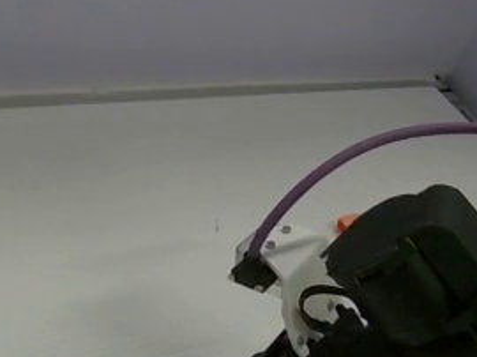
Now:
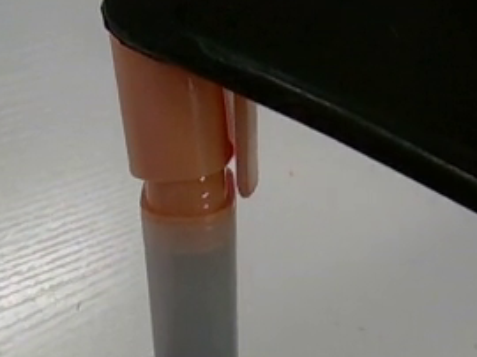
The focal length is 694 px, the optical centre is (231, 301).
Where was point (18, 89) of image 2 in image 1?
[232, 350]
